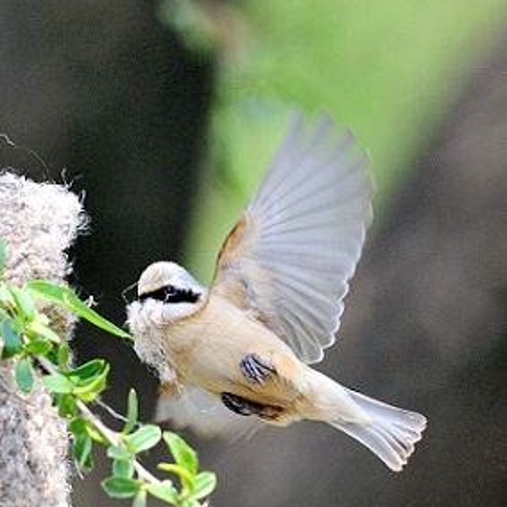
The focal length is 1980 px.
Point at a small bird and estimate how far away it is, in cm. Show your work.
Position in the image: (271, 307)
Edge pixels: (232, 439), (325, 113)
Size in the image = √((325 − 232)² + (439 − 113)²) = 339 px
Physical size ≈ 12.1 cm
Depth = focal length × physical size ÷ size in the image = 1980 × 12.1 ÷ 339 = 70.7 cm
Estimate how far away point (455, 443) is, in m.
0.865
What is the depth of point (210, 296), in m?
0.703
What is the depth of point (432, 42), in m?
0.907
